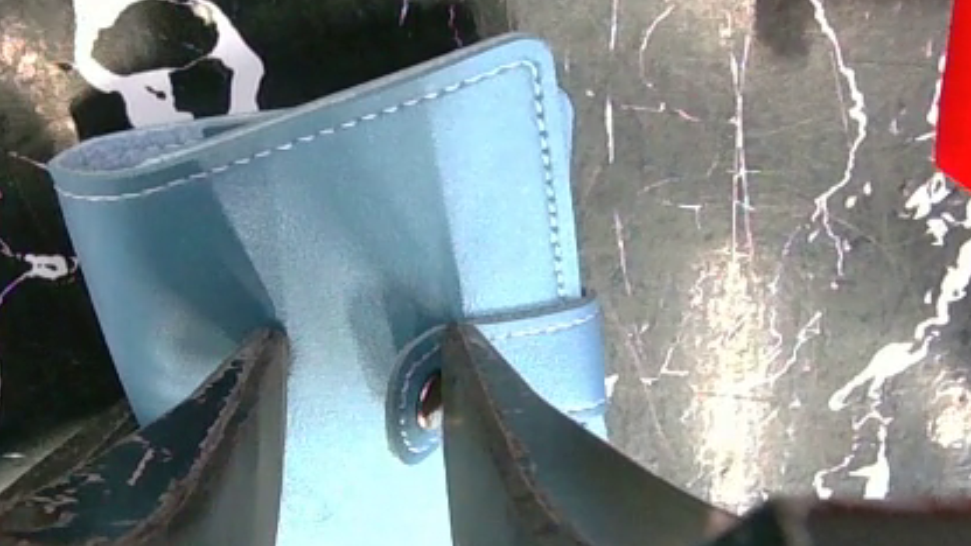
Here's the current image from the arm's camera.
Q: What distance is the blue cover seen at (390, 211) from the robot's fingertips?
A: My estimate: 2.8 centimetres.
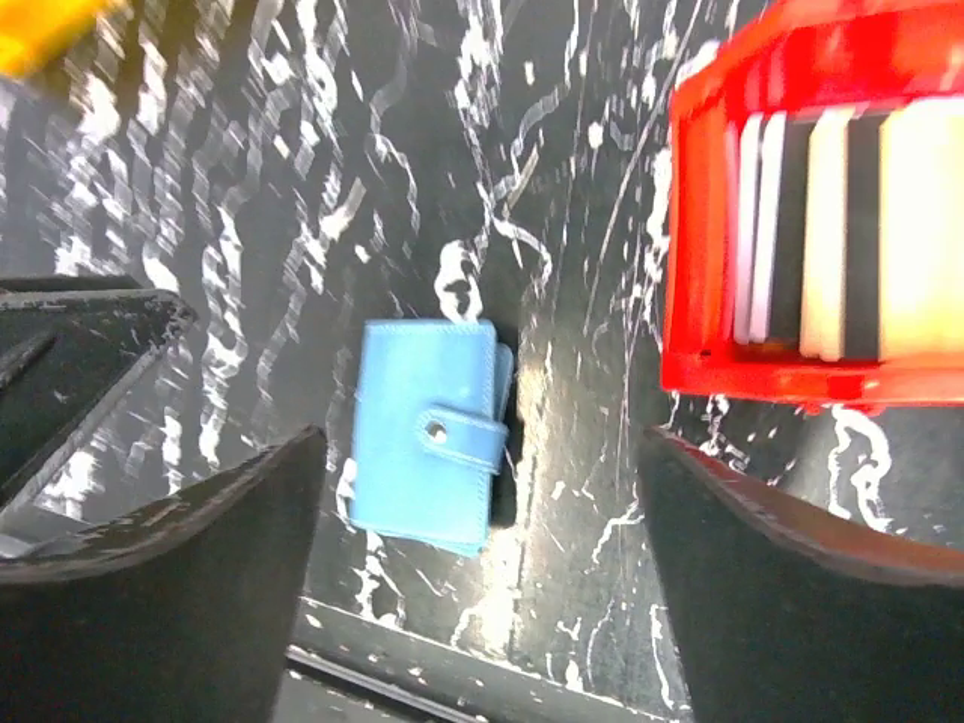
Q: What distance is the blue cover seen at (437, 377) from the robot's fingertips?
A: My estimate: 13.3 centimetres.
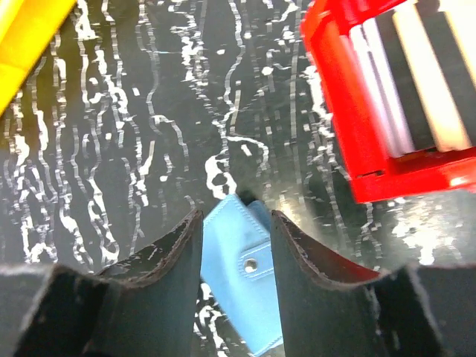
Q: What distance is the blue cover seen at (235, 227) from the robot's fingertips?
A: My estimate: 7.5 centimetres.
